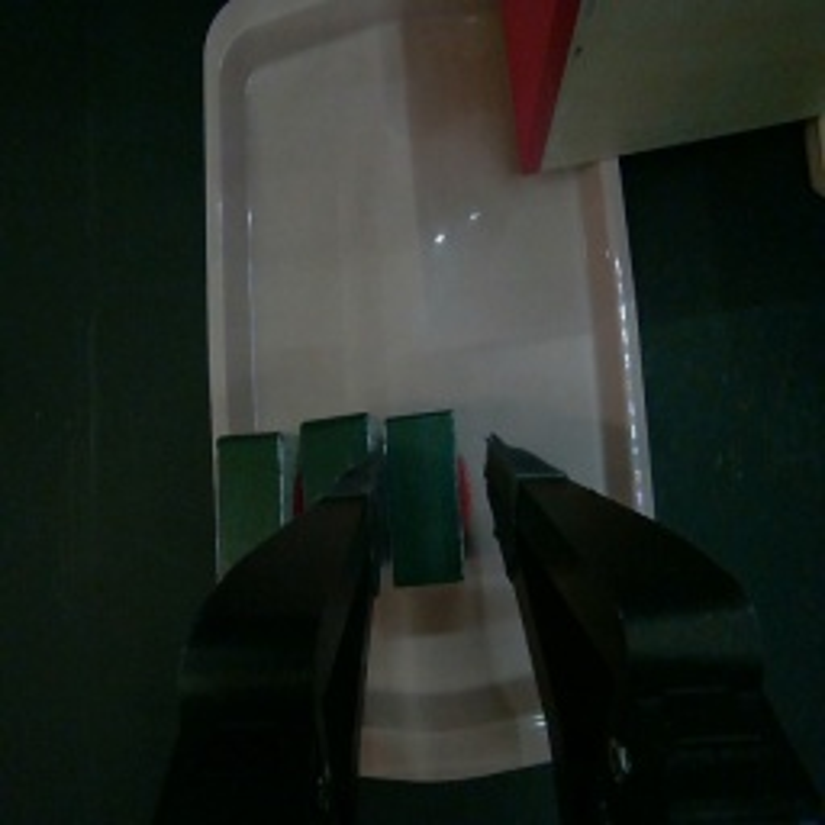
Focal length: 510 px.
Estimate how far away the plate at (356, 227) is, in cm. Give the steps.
Actual size ~ 14.7 cm
Edge pixels: (210, 401), (640, 364)
Size in pixels = sqrt((640 - 210)**2 + (401 - 364)**2) = 432 px
Depth = focal length * actual size / size in pixels = 510 * 14.7 / 432 = 17.4 cm
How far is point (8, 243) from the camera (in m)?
0.200
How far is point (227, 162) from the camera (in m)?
0.188
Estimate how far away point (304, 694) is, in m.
0.070
